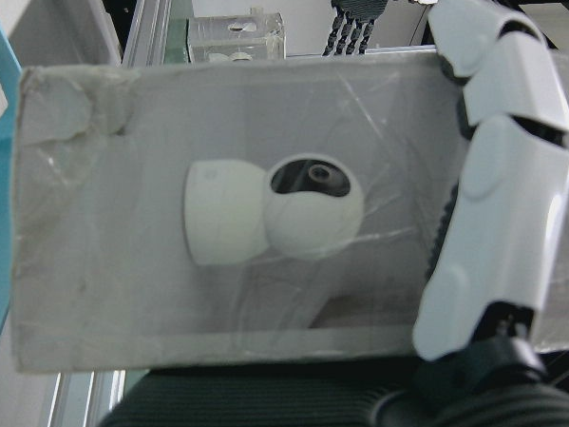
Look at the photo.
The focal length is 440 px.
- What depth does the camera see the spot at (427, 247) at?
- ~9.9 centimeters
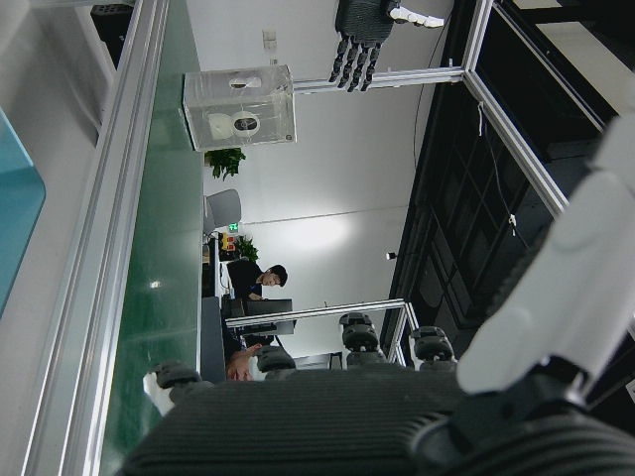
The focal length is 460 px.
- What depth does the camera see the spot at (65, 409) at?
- ~26.9 centimeters
